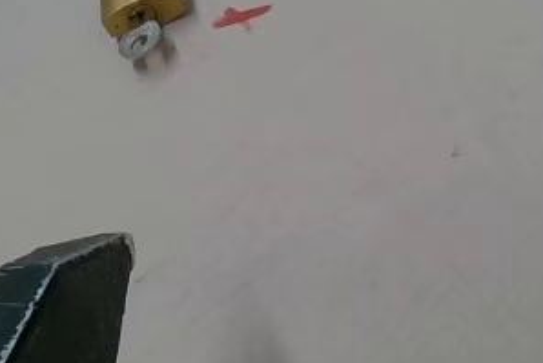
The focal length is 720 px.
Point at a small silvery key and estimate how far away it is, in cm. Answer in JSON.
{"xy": [139, 41], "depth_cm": 20.9}
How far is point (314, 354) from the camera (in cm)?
14.6
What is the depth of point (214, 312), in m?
0.158
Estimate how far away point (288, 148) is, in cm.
17.8
